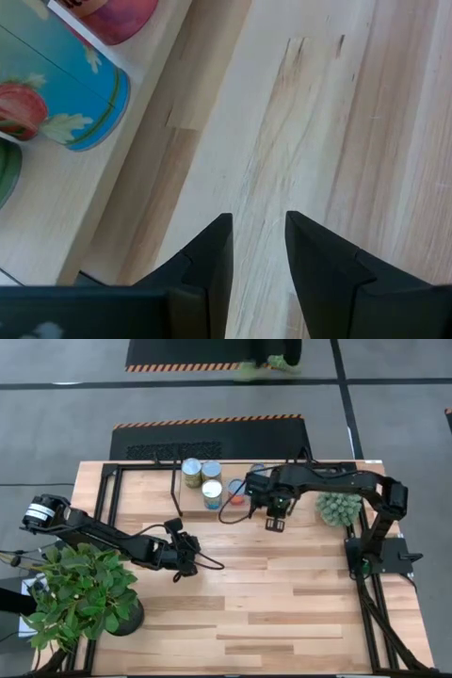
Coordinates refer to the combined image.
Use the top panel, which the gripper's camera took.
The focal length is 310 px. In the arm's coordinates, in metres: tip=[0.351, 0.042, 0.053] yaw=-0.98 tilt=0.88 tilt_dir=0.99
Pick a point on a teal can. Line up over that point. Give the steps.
Teal can: pixel (37, 85)
Where the gripper would land: (299, 255)
Error right in the image ≈ -0.104 m
Error up in the image ≈ 0.078 m
Image right, in the arm's axes = (cos(yaw), sin(yaw)) = (cos(-0.98), sin(-0.98)) = (0.557, -0.830)
Image up, in the arm's axes = (-sin(yaw), cos(yaw)) = (0.830, 0.557)
Move = error right · image right + error up · image up = -0.104 · (0.557, -0.830) + 0.078 · (0.830, 0.557) = (0.007, 0.130) m
Goal = tip + move = (0.351, 0.042) + (0.007, 0.130) = (0.358, 0.172) m
Distance to move = √(0.007² + 0.130²) = 0.130 m
Lined up before the move (within 0.02 m)? 0.130 ≥ 0.02, so no
